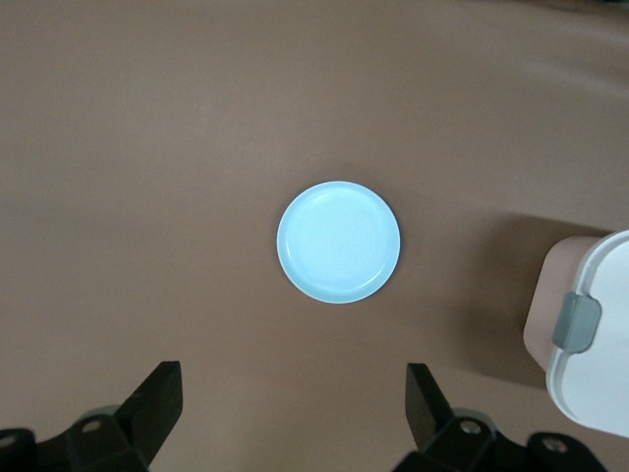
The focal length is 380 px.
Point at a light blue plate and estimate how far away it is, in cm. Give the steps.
Pixel: (339, 231)
Edge pixels: (277, 242), (399, 242)
Apparent size = 399 - 277 = 122 px
Actual size ≈ 18.5 cm
Distance = focal length · actual size / apparent size = 380 · 18.5 / 122 = 57.6 cm
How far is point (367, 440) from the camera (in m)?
0.63
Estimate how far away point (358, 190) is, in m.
0.57
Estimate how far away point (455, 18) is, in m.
0.54
